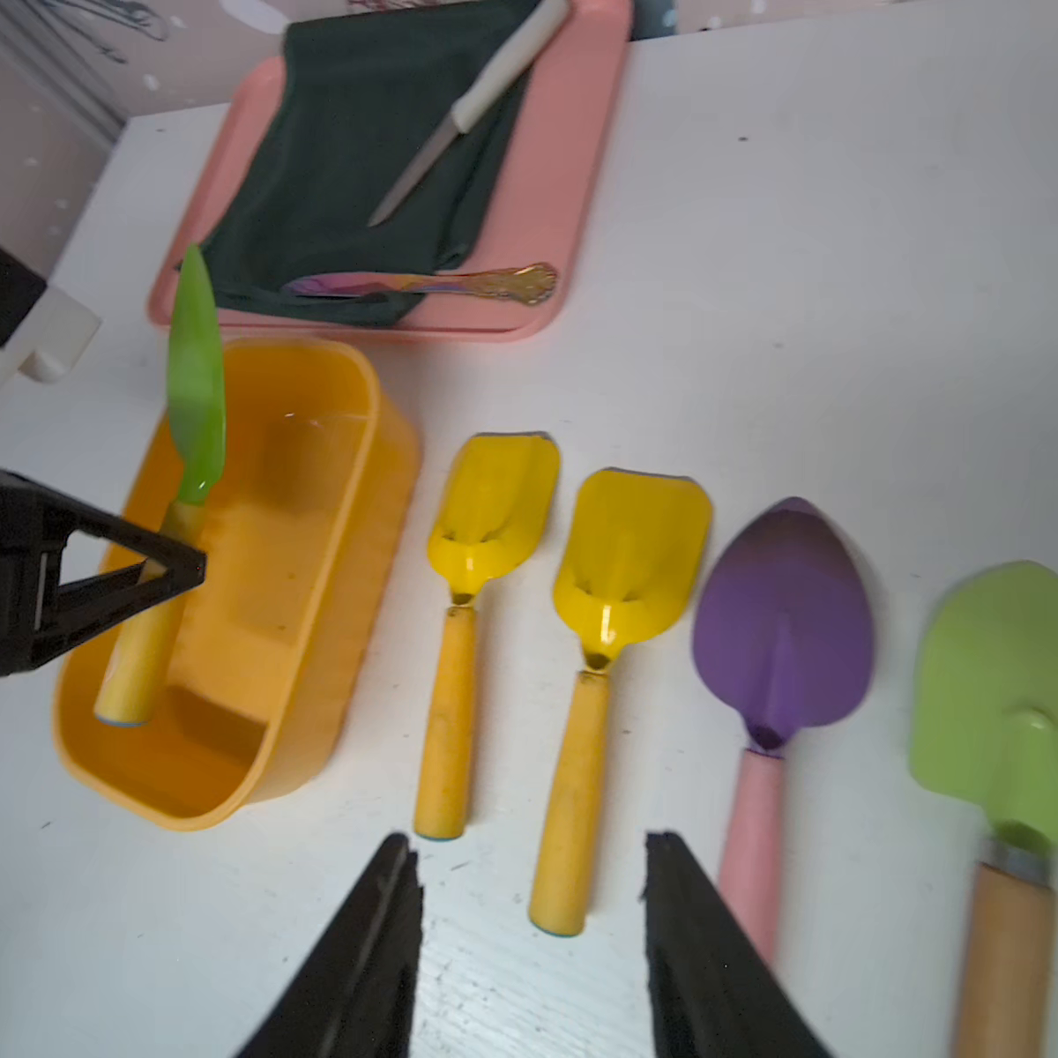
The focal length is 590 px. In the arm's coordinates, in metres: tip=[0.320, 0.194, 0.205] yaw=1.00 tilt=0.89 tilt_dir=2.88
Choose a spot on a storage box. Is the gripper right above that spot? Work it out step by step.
Storage box: pixel (316, 680)
Where the gripper would land: (676, 808)
Offset right in the image ≈ -0.162 m
Offset up in the image ≈ 0.051 m
Image right, in the arm's axes = (cos(yaw), sin(yaw)) = (cos(1.00), sin(1.00)) = (0.540, 0.841)
Image up, in the arm's axes = (-sin(yaw), cos(yaw)) = (-0.841, 0.540)
Move = offset right · image right + offset up · image up = -0.162 · (0.540, 0.841) + 0.051 · (-0.841, 0.540) = (-0.130, -0.109) m
Target = tip + move = (0.320, 0.194) + (-0.130, -0.109) = (0.190, 0.085) m
Distance to move = √((-0.130)² + (-0.109)²) = 0.170 m
Lined up (within 0.02 m)? 0.170 ≥ 0.02, so no
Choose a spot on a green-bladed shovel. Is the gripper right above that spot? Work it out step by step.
Green-bladed shovel: pixel (197, 386)
Where the gripper would land: (676, 808)
Offset right in the image ≈ -0.192 m
Offset up in the image ≈ 0.169 m
Image right, in the arm's axes = (cos(yaw), sin(yaw)) = (cos(1.00), sin(1.00)) = (0.540, 0.841)
Image up, in the arm's axes = (-sin(yaw), cos(yaw)) = (-0.841, 0.540)
Move = offset right · image right + offset up · image up = -0.192 · (0.540, 0.841) + 0.169 · (-0.841, 0.540) = (-0.246, -0.070) m
Target = tip + move = (0.320, 0.194) + (-0.246, -0.070) = (0.074, 0.124) m
Distance to move = √((-0.246)² + (-0.070)²) = 0.256 m
Lined up (within 0.02 m)? 0.256 ≥ 0.02, so no
